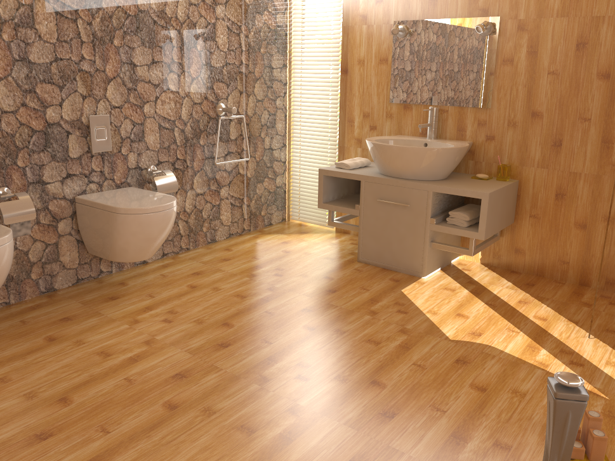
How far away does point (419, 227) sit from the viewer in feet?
10.9

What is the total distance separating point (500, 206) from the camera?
3.21 meters

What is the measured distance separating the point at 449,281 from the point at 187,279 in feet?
5.03

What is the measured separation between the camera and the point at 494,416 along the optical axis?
2.03 m

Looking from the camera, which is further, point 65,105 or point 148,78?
point 148,78

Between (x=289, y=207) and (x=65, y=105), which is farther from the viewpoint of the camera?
(x=289, y=207)

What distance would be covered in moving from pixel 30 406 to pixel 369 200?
2.17 m

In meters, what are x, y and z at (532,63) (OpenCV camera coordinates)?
(1.29, -0.95, 3.21)

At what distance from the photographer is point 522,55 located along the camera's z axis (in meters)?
3.24

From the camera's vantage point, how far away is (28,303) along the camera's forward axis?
115 inches

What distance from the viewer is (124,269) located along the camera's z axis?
3376 millimetres

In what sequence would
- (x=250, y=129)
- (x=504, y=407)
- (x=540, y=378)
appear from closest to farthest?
(x=504, y=407) → (x=540, y=378) → (x=250, y=129)

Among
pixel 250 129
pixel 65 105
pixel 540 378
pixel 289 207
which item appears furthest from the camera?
pixel 289 207

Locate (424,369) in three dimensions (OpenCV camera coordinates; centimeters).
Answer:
(49, 58, 234)

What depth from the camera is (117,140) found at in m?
3.18

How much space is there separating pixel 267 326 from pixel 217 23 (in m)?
2.04

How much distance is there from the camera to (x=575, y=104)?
3.12m

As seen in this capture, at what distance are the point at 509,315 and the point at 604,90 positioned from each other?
1.32 m

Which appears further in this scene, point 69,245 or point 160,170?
point 160,170

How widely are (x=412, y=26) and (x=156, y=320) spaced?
240 cm

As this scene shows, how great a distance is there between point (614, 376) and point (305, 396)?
1276mm

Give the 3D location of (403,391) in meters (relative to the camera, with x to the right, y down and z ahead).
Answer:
(0.37, 0.62, 2.17)

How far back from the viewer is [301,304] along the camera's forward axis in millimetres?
2960
